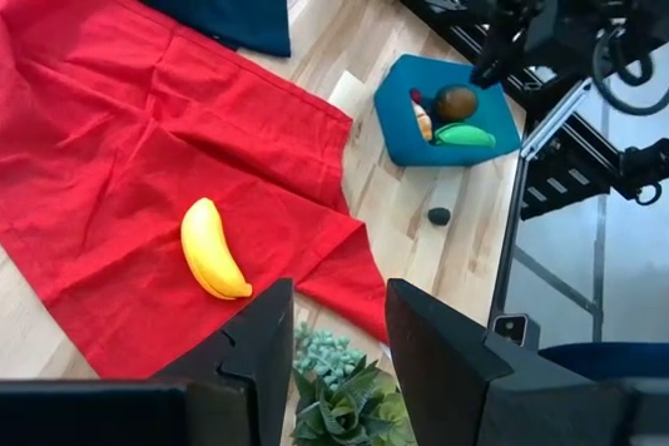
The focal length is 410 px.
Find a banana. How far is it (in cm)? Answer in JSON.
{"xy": [211, 262], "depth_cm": 34.8}
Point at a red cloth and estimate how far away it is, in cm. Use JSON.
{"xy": [115, 120], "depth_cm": 36.6}
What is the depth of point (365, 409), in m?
0.299
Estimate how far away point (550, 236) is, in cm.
214.7
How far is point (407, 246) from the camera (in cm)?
49.3
